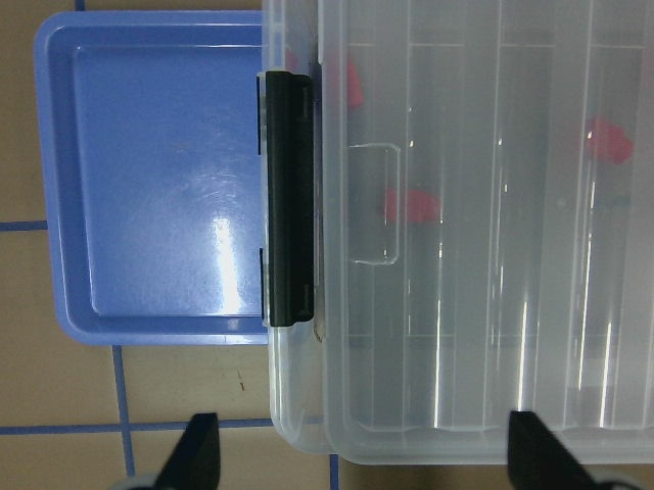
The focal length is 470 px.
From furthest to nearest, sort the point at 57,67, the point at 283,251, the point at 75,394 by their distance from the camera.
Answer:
1. the point at 75,394
2. the point at 57,67
3. the point at 283,251

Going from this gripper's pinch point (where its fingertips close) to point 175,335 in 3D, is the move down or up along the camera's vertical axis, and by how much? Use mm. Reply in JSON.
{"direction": "down", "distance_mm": 38}

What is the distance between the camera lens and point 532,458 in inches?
5.00

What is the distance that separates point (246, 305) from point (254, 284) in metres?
0.026

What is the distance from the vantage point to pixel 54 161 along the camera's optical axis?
470 mm

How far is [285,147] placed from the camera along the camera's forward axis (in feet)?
1.062

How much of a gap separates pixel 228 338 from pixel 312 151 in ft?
0.832

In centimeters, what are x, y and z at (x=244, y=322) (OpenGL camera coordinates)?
(-9.4, -8.4, -51.2)

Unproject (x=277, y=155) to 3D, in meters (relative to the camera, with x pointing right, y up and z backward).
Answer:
(-0.037, 0.061, -0.324)

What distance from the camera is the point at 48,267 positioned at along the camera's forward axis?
51.0 cm

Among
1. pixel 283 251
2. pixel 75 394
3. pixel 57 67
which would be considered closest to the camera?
pixel 283 251

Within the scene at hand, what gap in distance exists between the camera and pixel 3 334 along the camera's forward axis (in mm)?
522

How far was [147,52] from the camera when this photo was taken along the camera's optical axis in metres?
0.477

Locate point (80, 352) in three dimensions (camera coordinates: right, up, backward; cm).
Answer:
(-28.0, -12.1, -52.6)

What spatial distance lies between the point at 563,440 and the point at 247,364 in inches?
12.74

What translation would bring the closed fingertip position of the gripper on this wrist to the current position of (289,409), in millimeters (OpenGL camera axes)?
(-43, -65, -191)

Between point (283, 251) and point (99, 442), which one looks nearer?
point (283, 251)

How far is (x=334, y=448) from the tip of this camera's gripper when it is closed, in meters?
0.210

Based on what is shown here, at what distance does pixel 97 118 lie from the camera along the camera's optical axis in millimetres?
486

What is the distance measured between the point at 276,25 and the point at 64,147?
28.8 centimetres

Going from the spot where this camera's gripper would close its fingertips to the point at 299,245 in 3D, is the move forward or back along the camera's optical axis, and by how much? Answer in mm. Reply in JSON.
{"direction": "forward", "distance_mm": 177}

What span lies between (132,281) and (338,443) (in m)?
0.294

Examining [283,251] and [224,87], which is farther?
[224,87]

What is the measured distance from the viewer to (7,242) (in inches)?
19.94

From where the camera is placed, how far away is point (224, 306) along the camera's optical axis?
20.32 inches

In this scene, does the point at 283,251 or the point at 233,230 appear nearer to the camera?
the point at 283,251
